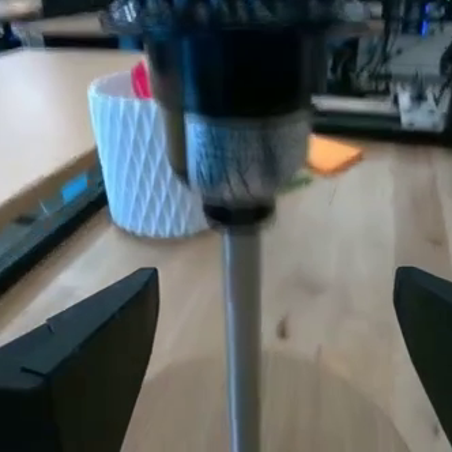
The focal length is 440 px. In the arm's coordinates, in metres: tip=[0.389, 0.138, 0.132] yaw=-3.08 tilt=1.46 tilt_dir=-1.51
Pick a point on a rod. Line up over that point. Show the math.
Rod: pixel (240, 317)
Where the gripper would land: (283, 287)
Offset right in the picture ≈ -0.011 m
Offset up in the picture ≈ 0.012 m (measured in the arm's xy plane; from this camera angle, the point appears below the landing spot)
Picture right, in the arm's axes = (cos(yaw), sin(yaw)) = (cos(-3.08), sin(-3.08)) = (-0.998, -0.062)
Picture up, in the arm's axes = (-sin(yaw), cos(yaw)) = (0.062, -0.998)
Move = offset right * picture right + offset up * picture up = -0.011 * (-0.998, -0.062) + 0.012 * (0.062, -0.998) = (0.012, -0.011) m
Goal = tip + move = (0.389, 0.138) + (0.012, -0.011) = (0.401, 0.127) m
Distance to move = sqrt(0.012^2 + (-0.011)^2) = 0.016 m
Lined up before the move (within 0.02 m)? 0.016 < 0.02, so yes
